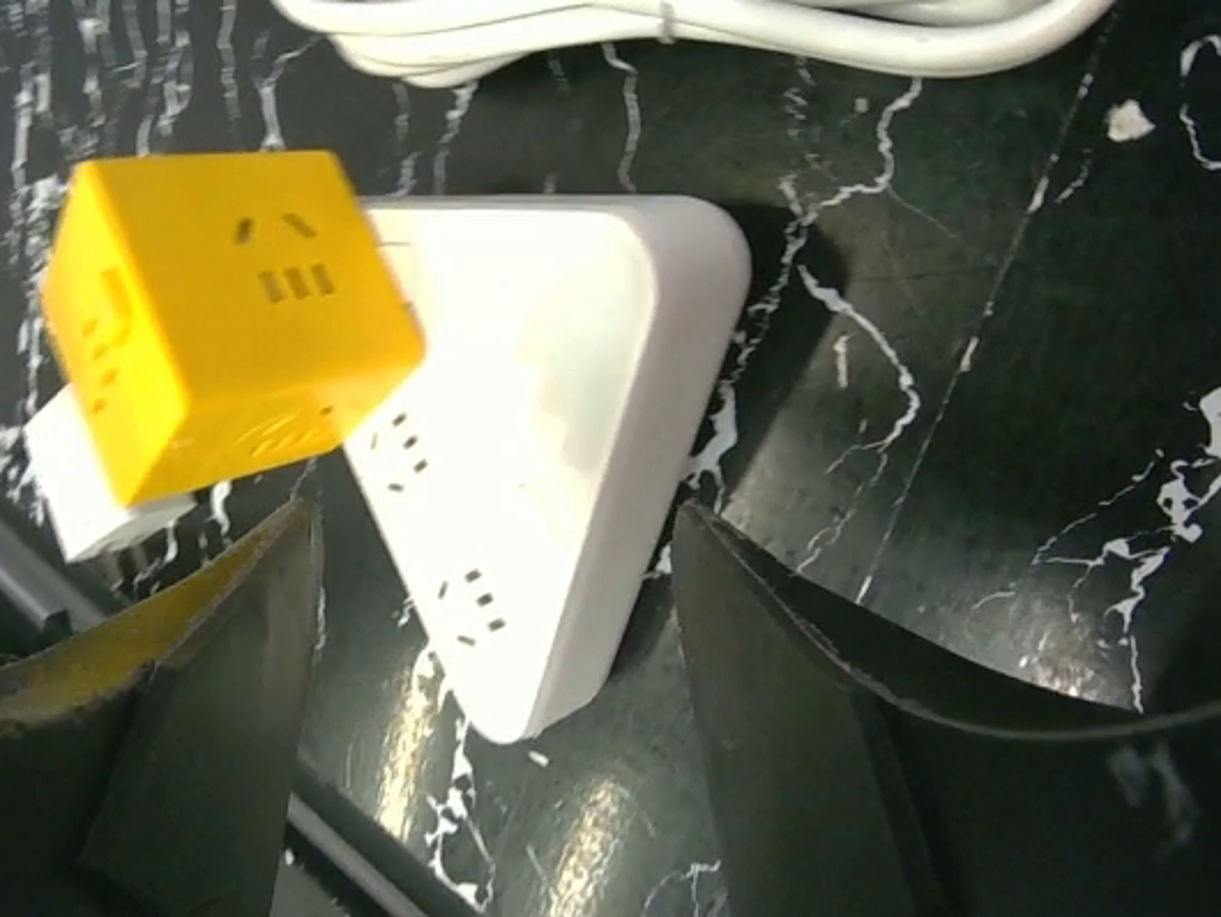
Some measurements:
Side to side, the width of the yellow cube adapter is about 3.2in.
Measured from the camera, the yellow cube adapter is 7.1in away.
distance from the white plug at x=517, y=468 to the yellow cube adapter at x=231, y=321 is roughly 2.6in
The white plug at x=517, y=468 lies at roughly 7.6in from the camera.
